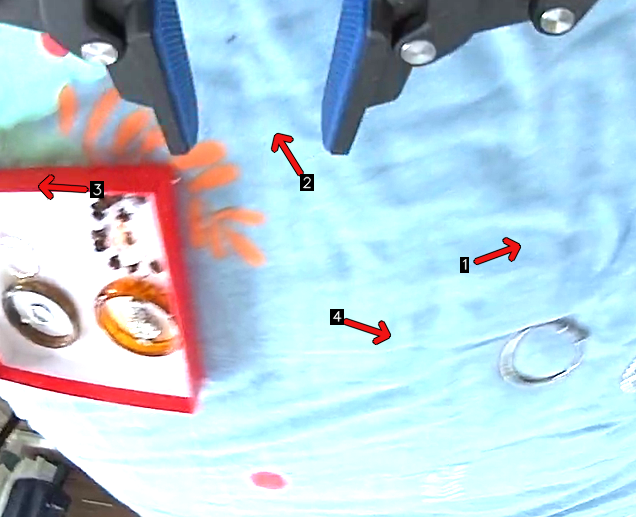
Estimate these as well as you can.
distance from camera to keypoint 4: 332 millimetres.
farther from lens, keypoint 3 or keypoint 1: Keypoint 1.
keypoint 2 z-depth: 247 millimetres.
